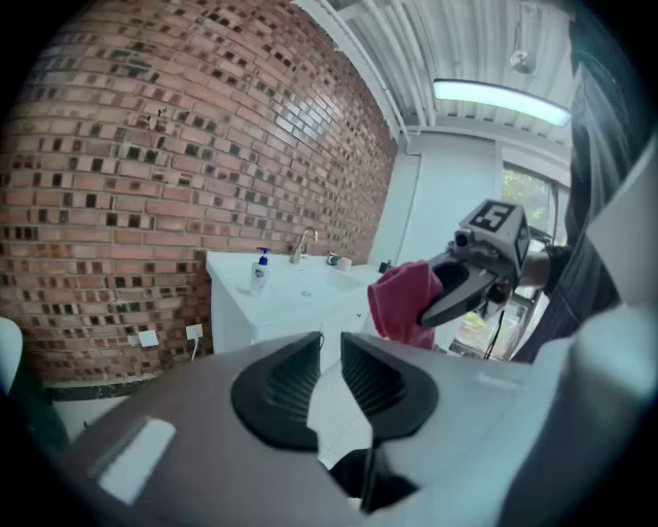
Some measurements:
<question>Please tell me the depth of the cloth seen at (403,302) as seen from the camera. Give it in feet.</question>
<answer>0.5 feet</answer>
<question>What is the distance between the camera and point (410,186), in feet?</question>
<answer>5.7 feet</answer>
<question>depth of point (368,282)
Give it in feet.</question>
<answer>3.5 feet</answer>
